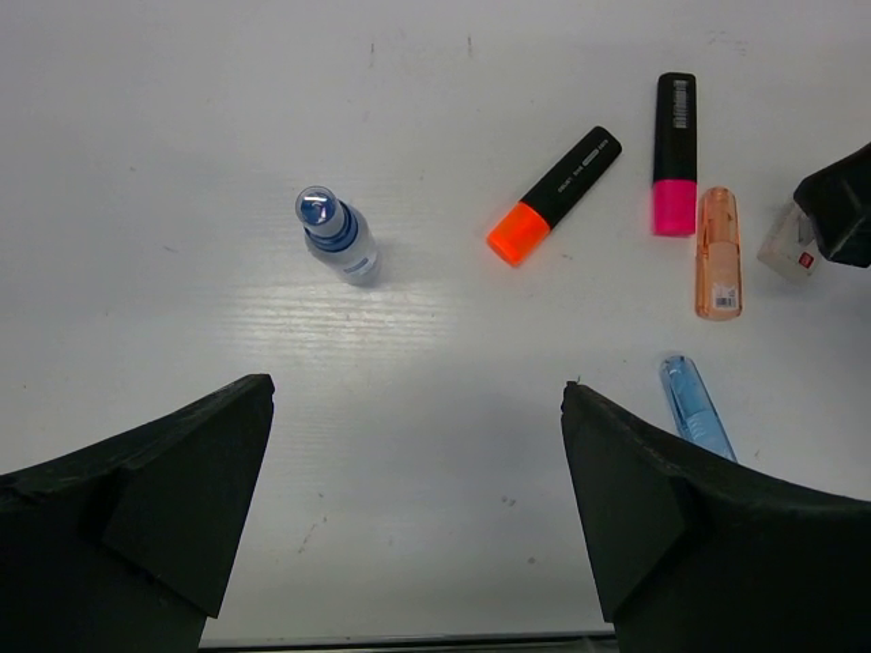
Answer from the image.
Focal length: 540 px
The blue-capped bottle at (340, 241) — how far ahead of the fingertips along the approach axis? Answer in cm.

10.0 cm.

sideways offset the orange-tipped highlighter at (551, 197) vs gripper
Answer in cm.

Right by 7.6 cm.

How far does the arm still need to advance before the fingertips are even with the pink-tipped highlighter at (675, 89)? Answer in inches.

10.0 in.

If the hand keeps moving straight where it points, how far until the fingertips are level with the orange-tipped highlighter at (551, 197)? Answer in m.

0.192 m.

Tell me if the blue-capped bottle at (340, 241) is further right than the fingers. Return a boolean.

False

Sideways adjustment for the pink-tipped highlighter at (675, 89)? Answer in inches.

Right by 6.2 in.

